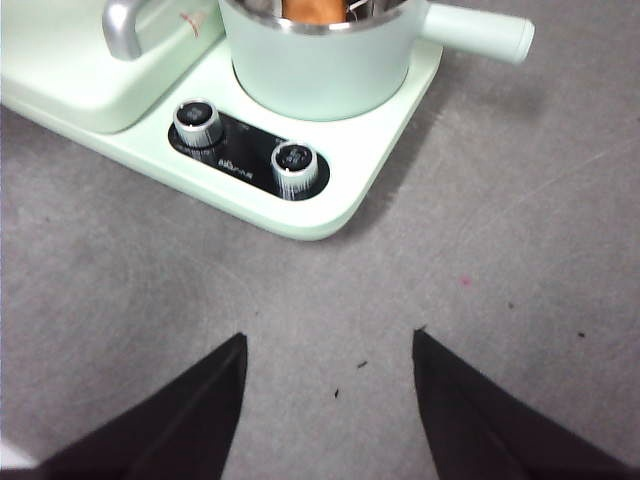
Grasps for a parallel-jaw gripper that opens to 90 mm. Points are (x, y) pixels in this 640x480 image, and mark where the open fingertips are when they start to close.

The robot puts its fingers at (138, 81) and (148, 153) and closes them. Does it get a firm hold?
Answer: No

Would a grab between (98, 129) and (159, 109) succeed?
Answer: No

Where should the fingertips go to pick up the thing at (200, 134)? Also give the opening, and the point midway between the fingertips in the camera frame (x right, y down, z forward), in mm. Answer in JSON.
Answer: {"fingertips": [[194, 93], [203, 168]], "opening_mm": 78, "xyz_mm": [-100, -85, 351]}

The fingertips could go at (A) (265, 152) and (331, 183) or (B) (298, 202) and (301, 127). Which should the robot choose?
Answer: A

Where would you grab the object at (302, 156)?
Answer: [[258, 173], [332, 168]]

